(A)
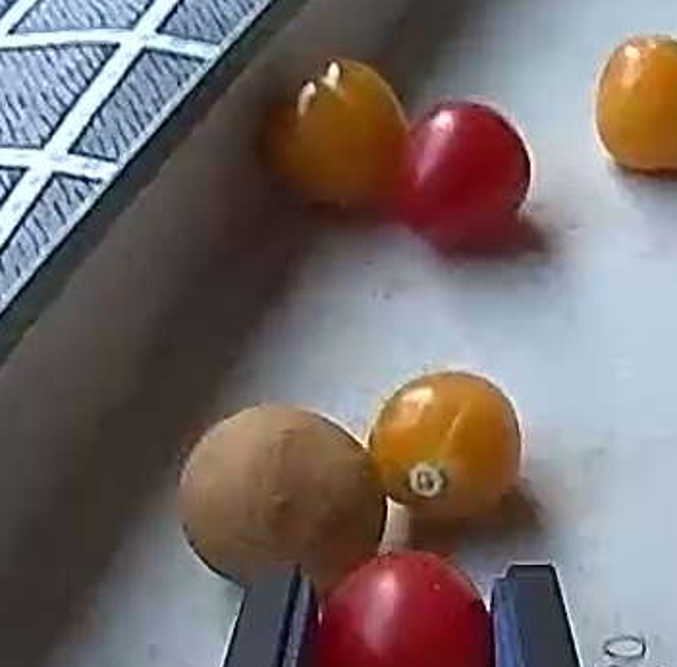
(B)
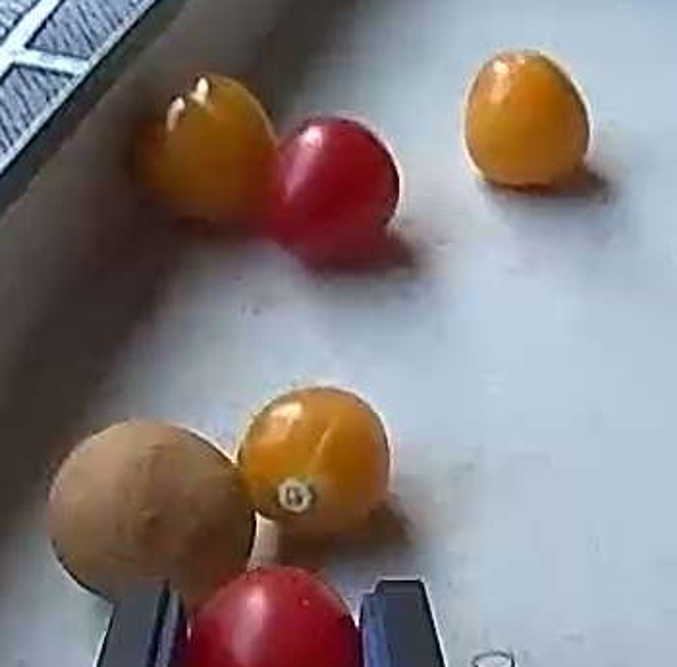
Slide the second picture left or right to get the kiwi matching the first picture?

right

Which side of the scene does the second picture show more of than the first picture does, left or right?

right

